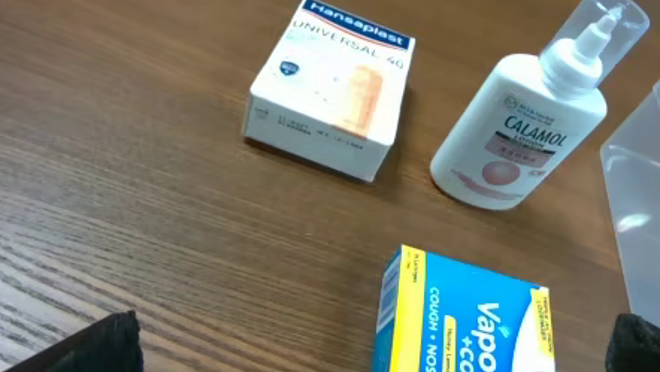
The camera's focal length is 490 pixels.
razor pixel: Can't see any razor
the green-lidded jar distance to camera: No green-lidded jar visible
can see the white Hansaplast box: Y
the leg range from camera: Not found
